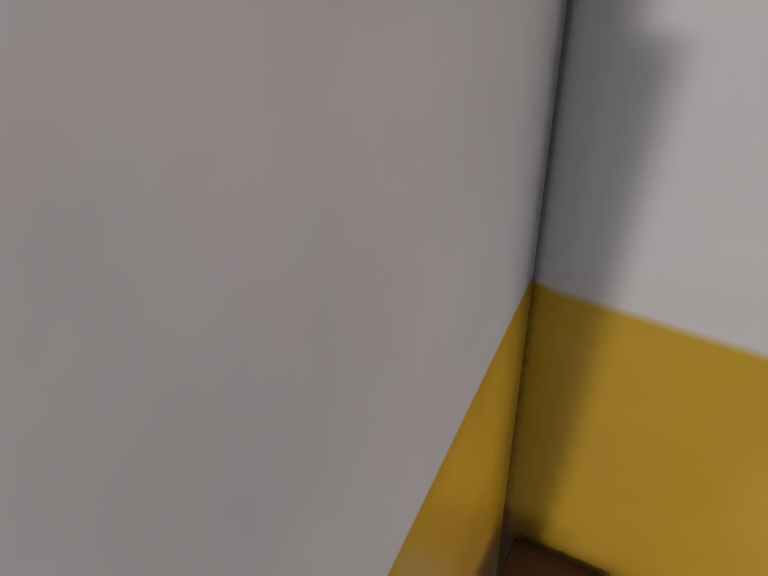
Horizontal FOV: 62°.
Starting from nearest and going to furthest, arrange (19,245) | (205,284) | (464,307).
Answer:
(19,245) < (205,284) < (464,307)

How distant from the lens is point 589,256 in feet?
1.045

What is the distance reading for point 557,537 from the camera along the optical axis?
23.30 inches

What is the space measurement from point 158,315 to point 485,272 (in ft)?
0.587

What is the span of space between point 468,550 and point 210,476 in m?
0.402

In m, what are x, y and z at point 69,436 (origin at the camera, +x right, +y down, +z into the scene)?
(-0.039, 0.019, 0.080)

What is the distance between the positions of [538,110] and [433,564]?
0.806 feet

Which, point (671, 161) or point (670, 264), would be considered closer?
point (671, 161)

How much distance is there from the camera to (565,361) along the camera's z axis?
39.1 cm

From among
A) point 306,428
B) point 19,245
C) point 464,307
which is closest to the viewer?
point 19,245

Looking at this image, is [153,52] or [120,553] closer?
[153,52]

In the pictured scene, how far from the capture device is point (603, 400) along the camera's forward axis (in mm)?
401

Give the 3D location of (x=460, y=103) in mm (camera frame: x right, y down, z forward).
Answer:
(20, -48, 169)

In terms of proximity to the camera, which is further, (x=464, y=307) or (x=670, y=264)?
(x=670, y=264)

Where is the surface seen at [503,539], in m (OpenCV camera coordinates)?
(0.123, 0.259, 0.662)

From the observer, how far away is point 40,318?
0.233 feet

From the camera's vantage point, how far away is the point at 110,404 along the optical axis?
0.279ft

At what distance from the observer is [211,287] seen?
9.7 cm

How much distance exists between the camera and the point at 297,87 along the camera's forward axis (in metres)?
0.101

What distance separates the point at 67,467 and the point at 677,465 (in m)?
0.414

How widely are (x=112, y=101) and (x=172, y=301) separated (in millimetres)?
30

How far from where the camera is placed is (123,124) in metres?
0.073

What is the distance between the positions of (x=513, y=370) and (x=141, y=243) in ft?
1.117
